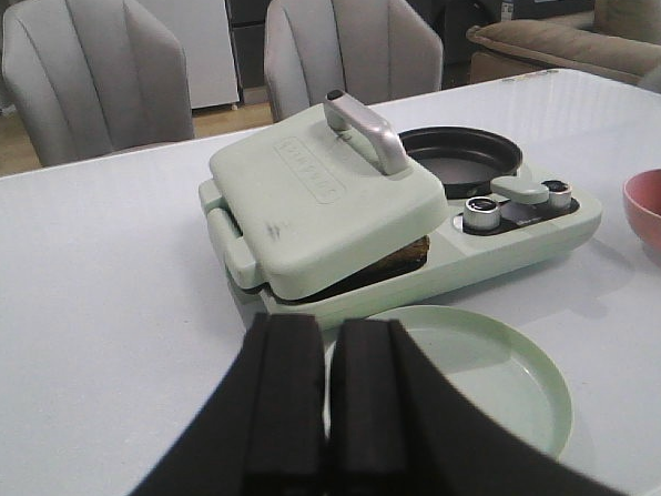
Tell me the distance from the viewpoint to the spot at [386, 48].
144.3 cm
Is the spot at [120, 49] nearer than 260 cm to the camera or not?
yes
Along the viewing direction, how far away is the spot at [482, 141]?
66.5 cm
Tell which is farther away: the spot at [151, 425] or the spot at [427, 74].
the spot at [427, 74]
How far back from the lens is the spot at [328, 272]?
43.0 cm
